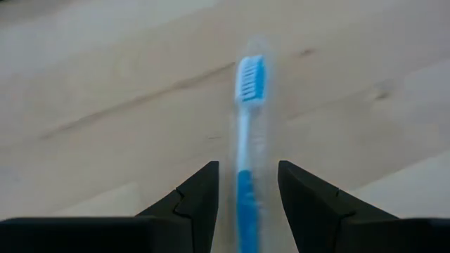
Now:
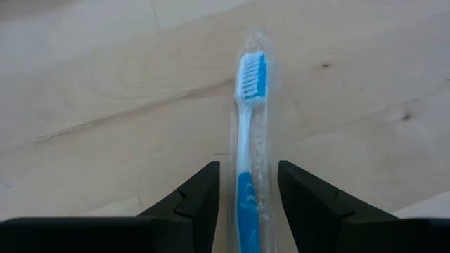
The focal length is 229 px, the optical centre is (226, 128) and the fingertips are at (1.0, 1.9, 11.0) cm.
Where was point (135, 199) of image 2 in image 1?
[132, 185]
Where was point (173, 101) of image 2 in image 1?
[169, 92]
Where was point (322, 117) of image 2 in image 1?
[306, 99]
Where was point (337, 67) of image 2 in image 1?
[319, 53]
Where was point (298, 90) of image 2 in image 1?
[284, 75]
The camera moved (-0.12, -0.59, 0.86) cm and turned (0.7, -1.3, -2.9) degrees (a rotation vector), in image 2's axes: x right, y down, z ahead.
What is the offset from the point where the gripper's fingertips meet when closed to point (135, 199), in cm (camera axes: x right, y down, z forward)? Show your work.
Same point in image 1: (132, 185)
Lens distortion: small
Without the rotation = (132, 185) rotated by (-0.7, 1.3, 2.9) degrees = (135, 183)
Disparity in y = 183 − 199 = -16 px
Pixels from centre = 183 − 128 = 55 px
Depth = (focal length × move down − pixels from centre × move ahead) ÷ disparity = (229 × (-0.59) − 55 × 0.86) ÷ (-16) = (-135.11 − 47.3) ÷ (-16) = -182.41 ÷ (-16) = 11.4 cm
Right of the camera = (x − centre x) × depth ÷ focal length = (135 − 226) × 11.4 ÷ 229 = -4.5 cm
Down from the camera = (y − centre y) × depth ÷ focal length = (199 − 128) × 11.4 ÷ 229 = 3.5 cm
Offset = (right, down, depth) − fingertips = (-4.5, 3.5, 11.4) − (1.0, 1.9, 11.0) = (-5.5, 1.6, 0.4) cm
Would the fingertips close on that exact spot? no
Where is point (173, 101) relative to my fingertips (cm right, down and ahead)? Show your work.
Same point in image 1: (169, 92)
Lens distortion: small
Without the rotation = (169, 92) rotated by (-0.7, 1.3, 2.9) degrees = (176, 92)
Disparity in y = 92 − 101 = -9 px, too small to triangulate
Estimated depth ≈ 12.2 cm
Right of the camera = (x − centre x) × depth ÷ focal length = (173 − 226) × 12.2 ÷ 229 = -2.8 cm
Down from the camera = (y − centre y) × depth ÷ focal length = (101 − 128) × 12.2 ÷ 229 = -1.4 cm
Offset = (right, down, depth) − fingertips = (-2.8, -1.4, 12.2) − (1.0, 1.9, 11.0) = (-3.8, -3.3, 1.2) cm
Would the fingertips close on that exact spot? no
